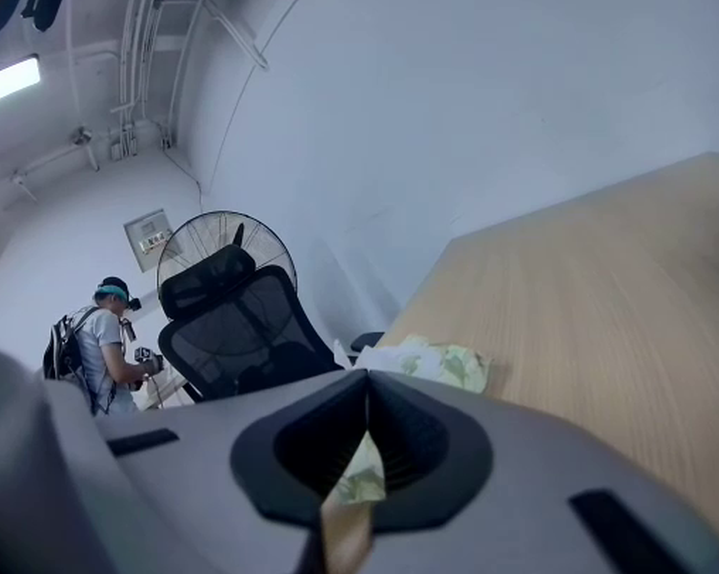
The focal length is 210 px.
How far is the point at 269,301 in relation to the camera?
78.2cm

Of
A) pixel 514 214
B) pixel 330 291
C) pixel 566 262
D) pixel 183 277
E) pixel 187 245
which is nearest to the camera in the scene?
pixel 566 262

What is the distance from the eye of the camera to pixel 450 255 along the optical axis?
619 millimetres

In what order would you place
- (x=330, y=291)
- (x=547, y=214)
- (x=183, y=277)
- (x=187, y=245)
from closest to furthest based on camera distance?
(x=547, y=214) < (x=183, y=277) < (x=187, y=245) < (x=330, y=291)

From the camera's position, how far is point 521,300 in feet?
0.878

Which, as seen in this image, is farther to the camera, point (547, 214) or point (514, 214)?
point (514, 214)

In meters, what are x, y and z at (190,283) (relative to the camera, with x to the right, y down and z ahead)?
(-0.594, -0.003, 0.654)

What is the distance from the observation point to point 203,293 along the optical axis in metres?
0.675

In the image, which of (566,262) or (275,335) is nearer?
(566,262)

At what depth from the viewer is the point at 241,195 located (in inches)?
59.10

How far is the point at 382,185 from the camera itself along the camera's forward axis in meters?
0.808

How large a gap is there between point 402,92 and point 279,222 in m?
1.082

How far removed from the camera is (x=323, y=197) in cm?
102.7

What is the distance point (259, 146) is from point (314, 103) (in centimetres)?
54.0

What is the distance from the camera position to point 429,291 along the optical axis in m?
0.473

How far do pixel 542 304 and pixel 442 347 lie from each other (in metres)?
0.170

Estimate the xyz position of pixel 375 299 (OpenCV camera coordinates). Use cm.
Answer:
(9.0, 6.9, 119.9)

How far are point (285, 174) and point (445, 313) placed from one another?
116.3 centimetres

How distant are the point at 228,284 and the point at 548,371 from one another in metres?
0.876

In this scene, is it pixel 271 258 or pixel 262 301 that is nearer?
pixel 262 301

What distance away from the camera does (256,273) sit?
0.786 metres

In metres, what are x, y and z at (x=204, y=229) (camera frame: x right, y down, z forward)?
(-0.778, -0.272, 0.929)

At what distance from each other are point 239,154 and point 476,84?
1.499 meters
